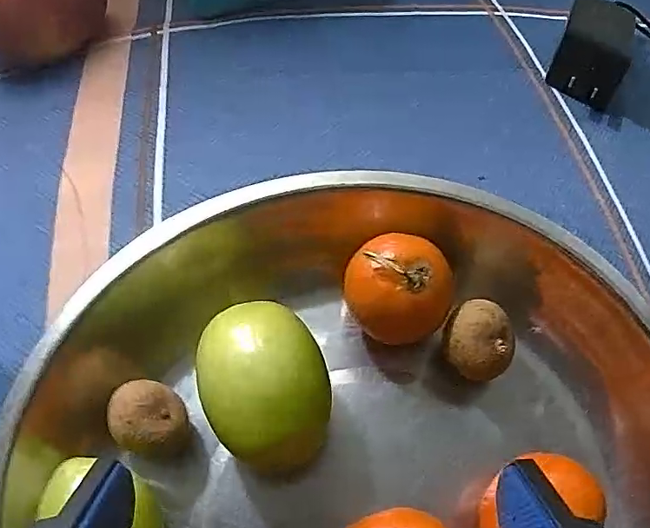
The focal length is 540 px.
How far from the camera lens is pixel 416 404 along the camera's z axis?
17.4 centimetres

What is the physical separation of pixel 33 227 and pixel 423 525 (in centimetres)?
18.9

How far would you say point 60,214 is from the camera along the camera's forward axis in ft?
0.677

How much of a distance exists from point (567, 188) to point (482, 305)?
3.71 inches

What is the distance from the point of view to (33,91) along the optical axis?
9.82 inches

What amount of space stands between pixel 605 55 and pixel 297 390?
223mm

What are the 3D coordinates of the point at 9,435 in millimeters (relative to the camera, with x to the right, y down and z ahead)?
(-95, 49, 133)

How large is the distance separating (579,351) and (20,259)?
0.220 m

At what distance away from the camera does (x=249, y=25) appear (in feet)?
0.900

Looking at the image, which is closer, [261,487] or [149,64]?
[261,487]

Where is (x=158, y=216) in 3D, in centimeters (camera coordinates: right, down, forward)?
(-6.6, -2.0, 20.5)

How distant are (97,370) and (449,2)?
0.284m

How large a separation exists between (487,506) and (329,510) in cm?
5.0

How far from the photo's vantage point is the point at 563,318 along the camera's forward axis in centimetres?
17.5

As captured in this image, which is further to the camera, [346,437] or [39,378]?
[346,437]

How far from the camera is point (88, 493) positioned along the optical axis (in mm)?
88

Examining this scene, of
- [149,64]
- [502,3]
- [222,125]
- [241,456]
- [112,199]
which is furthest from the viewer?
[502,3]

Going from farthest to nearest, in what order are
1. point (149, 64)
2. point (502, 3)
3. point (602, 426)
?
point (502, 3), point (149, 64), point (602, 426)

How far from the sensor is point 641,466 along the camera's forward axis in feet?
0.494

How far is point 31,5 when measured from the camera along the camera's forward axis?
225mm

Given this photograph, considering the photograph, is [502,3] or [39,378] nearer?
[39,378]

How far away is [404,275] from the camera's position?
0.163m

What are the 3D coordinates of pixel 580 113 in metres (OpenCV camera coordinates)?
(0.134, -0.082, 0.251)
